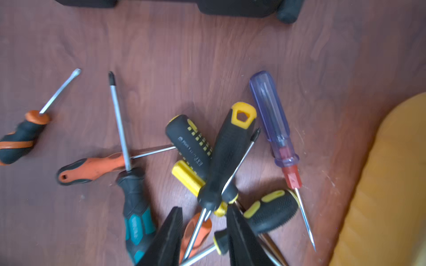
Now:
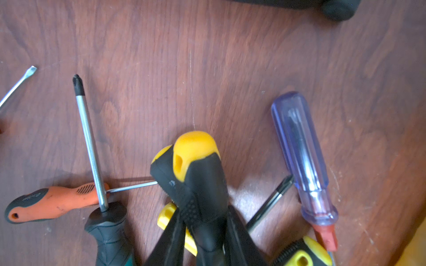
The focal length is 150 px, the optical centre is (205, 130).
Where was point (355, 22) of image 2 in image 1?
[301, 24]
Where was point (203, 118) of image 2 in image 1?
[201, 97]
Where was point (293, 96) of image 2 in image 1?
[261, 73]
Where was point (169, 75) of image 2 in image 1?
[175, 69]
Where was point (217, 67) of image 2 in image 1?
[209, 60]
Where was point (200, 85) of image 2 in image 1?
[197, 74]
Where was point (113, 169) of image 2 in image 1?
[135, 142]
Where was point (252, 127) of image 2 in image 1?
[236, 101]
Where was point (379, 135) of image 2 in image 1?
[328, 100]
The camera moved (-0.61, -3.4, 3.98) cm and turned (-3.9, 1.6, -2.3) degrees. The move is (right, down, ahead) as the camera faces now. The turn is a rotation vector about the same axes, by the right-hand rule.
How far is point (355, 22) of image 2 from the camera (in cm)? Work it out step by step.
Same point in image 1: (301, 24)
Lens distortion: small, but non-square pixels can throw off triangulation
Depth by eye ≈ 9.3 cm
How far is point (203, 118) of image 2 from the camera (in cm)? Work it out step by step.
Same point in image 1: (201, 97)
Lens distortion: small
Without the rotation = (201, 97) rotated by (3.9, -1.6, 2.3) degrees = (198, 86)
Shift in y = 86 - 118 = -32 px
Pixels from centre = 86 - 130 = -44 px
Depth = (focal length × move down - pixels from centre × move ahead) / shift = (150 × (-3.4) - (-44) × 3.98) / (-32) = (-510 - (-175.12)) / (-32) = -334.88 / (-32) = 10.5 cm
